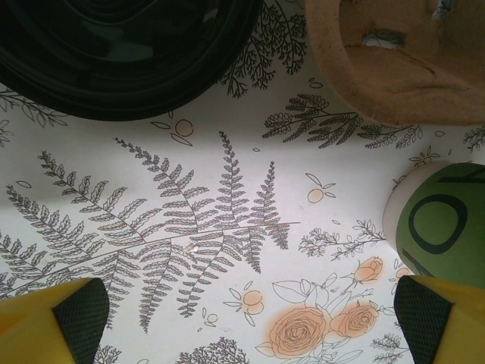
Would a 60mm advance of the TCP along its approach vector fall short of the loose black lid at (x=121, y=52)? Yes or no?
No.
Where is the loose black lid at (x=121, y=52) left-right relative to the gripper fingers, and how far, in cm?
About 4.4cm left.
